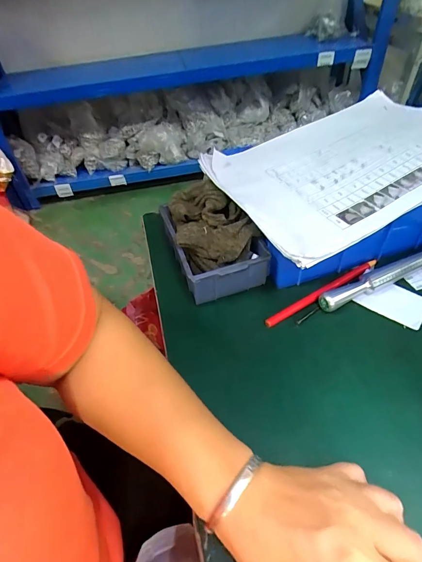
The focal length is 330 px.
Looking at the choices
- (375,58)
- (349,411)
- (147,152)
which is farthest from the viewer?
(147,152)

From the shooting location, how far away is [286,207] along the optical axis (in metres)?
0.354

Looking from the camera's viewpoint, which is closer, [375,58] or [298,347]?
[298,347]

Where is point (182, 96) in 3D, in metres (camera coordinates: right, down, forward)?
(-0.178, -1.139, 2.046)

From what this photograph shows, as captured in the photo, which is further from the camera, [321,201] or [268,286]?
[268,286]

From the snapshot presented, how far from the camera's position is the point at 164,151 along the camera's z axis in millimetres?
2111

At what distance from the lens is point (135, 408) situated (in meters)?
0.236

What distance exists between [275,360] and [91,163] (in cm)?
227.9

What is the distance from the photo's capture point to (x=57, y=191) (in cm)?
218.1

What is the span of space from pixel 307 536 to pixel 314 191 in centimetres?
31.2

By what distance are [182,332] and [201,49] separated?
7.588 ft

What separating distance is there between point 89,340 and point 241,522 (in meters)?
0.161

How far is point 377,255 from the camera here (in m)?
0.412

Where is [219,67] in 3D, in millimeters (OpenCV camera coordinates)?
(49, -1180, 1832)

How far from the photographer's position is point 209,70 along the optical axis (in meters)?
1.910

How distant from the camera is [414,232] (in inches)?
15.91

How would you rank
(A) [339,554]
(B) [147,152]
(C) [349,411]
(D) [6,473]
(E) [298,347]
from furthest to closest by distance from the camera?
(B) [147,152], (E) [298,347], (C) [349,411], (A) [339,554], (D) [6,473]

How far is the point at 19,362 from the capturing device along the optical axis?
202 mm

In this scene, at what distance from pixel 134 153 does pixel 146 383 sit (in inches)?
87.72

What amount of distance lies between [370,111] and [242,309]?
337 millimetres

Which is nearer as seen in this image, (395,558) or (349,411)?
(395,558)

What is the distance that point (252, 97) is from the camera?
1.799 metres

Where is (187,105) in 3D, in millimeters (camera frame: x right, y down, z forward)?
(-148, -1103, 2090)
